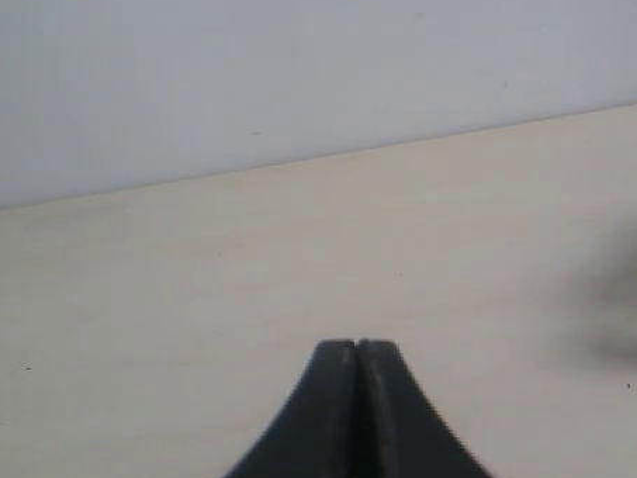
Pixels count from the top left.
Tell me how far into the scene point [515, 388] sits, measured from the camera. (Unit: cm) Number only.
35.6
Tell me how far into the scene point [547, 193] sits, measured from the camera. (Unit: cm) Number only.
50.0
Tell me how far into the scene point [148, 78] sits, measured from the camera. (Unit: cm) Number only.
54.8
